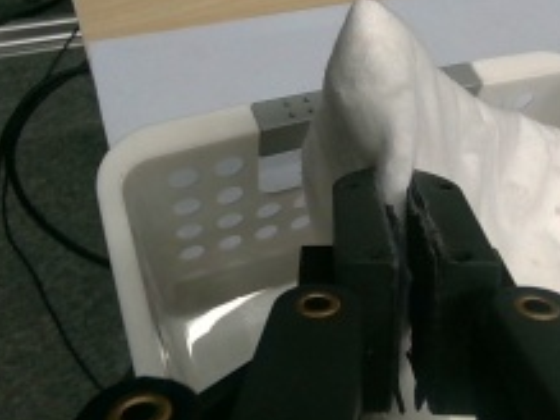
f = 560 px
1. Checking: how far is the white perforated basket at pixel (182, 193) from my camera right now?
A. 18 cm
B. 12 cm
A
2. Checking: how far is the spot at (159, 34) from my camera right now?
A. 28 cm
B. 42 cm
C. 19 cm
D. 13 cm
A
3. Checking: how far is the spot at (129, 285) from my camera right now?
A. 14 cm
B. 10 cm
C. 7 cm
A
